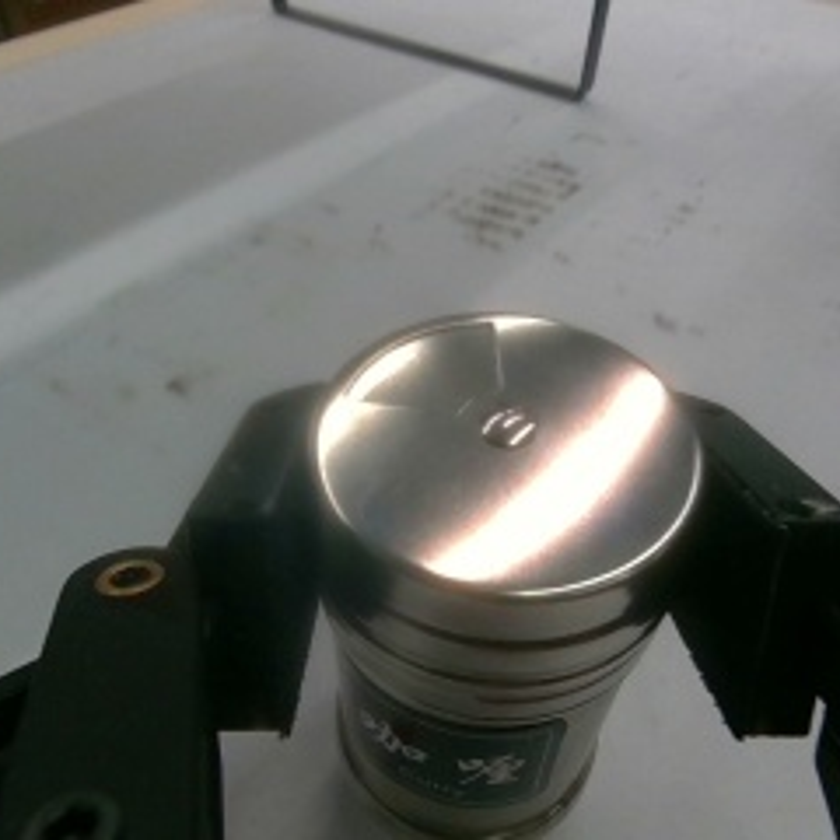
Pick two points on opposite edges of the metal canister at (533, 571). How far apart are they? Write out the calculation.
Real size ≈ 3.0 cm
Edge pixels: (328, 591), (674, 559)
Size in the image = √((674 − 328)² + (591 − 559)²) = 347 px
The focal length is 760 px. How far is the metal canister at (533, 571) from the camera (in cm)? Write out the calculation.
Distance from the camera = focal length × real size ÷ size in the image = 760 × 3.0 ÷ 347 = 6.6 cm
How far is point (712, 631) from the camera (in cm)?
8.2
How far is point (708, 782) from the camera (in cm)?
13.8
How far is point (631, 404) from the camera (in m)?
0.073
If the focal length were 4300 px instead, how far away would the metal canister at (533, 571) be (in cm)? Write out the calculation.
Distance from the camera = focal length × real size ÷ size in the image = 4300 × 3.0 ÷ 347 = 37.2 cm
